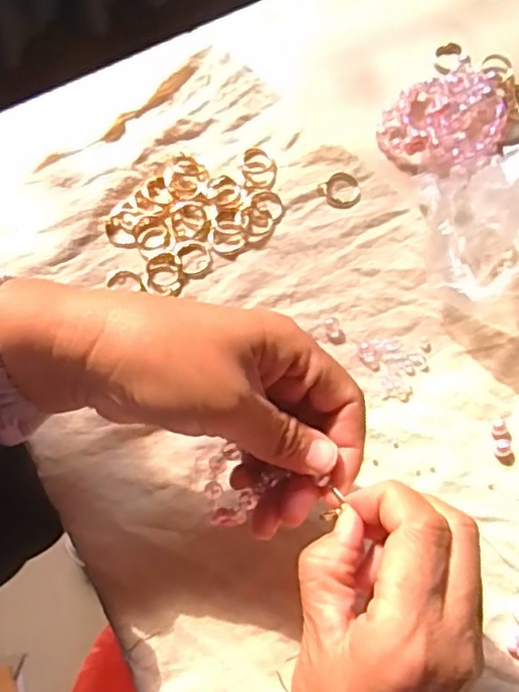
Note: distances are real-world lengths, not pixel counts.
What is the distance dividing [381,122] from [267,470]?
0.833 ft

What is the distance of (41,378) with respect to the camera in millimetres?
252

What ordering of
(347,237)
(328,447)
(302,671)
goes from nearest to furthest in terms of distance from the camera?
(302,671), (328,447), (347,237)

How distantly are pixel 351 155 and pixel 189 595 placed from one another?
0.933 ft

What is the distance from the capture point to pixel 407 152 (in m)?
0.415

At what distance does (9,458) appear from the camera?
414 mm

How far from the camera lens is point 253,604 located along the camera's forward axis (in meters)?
0.307

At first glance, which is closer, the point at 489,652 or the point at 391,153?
the point at 489,652

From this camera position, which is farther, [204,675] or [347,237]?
[347,237]

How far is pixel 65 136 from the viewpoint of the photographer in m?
0.427

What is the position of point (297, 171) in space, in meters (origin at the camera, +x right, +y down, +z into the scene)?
(0.023, -0.106, 0.416)

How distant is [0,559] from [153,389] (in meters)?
0.301

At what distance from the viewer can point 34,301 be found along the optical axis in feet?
0.810

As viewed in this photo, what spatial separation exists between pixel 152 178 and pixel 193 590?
251 mm

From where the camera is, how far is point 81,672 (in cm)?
73.9

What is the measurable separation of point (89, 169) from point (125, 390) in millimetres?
216

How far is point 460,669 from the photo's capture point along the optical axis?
207 millimetres

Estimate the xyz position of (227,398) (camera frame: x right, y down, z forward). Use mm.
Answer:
(-12, 21, 242)

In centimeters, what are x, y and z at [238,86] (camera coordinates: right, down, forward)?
(-1.4, -16.3, 43.4)

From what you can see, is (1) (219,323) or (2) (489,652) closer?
(1) (219,323)

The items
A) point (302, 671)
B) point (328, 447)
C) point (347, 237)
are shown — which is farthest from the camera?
point (347, 237)

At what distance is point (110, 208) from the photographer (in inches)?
15.80

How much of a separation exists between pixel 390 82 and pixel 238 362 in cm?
28.0
